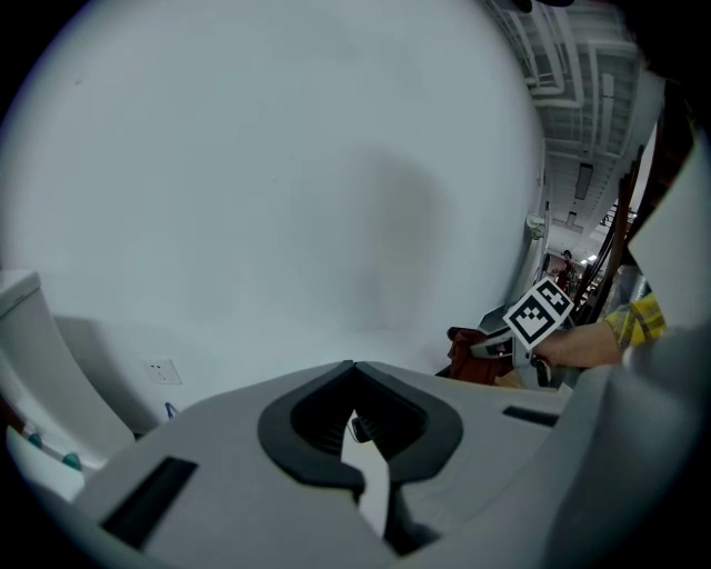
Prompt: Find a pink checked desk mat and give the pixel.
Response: no pink checked desk mat in view

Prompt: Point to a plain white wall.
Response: (279, 168)

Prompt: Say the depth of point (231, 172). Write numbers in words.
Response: nineteen centimetres

